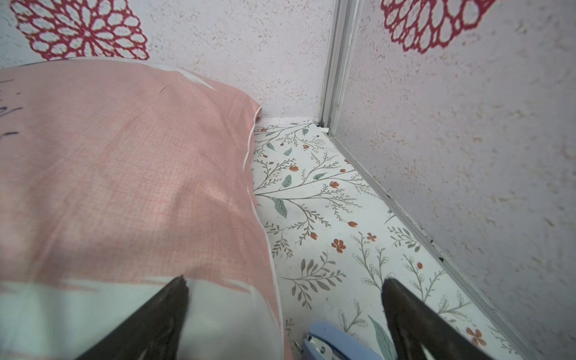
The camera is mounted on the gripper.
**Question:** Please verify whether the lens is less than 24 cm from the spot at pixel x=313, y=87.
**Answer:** Nope

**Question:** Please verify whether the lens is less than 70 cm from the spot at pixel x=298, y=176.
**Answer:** Yep

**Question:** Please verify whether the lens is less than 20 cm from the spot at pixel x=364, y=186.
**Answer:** Nope

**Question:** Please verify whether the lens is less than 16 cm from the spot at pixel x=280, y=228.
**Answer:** Nope

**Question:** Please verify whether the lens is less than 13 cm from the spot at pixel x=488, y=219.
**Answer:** Nope

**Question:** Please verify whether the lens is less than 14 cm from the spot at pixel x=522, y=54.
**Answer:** Nope

